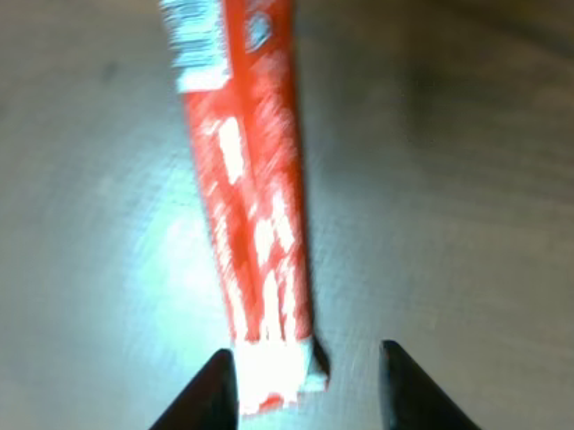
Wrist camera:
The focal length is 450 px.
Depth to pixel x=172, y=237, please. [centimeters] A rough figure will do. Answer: 15 cm.
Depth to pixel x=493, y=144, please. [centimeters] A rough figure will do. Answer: 13 cm.
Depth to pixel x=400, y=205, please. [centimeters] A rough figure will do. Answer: 14 cm.
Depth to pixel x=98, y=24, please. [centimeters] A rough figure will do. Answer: 13 cm.
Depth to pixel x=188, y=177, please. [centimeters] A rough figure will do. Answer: 14 cm.
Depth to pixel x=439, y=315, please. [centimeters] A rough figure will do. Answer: 15 cm.
